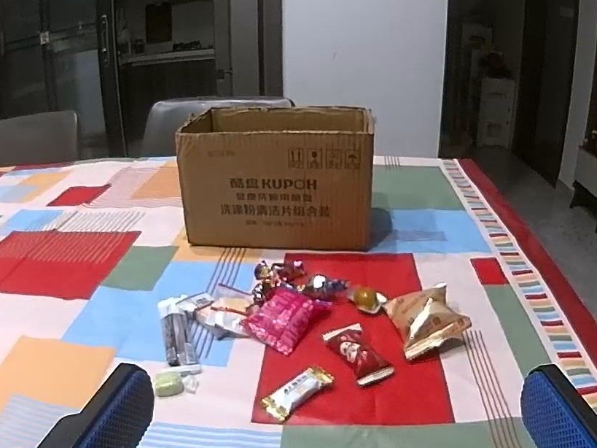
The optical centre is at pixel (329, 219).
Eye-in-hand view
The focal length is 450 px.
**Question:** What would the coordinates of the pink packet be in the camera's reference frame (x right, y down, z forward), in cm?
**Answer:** (-4.5, 7.5, 40.9)

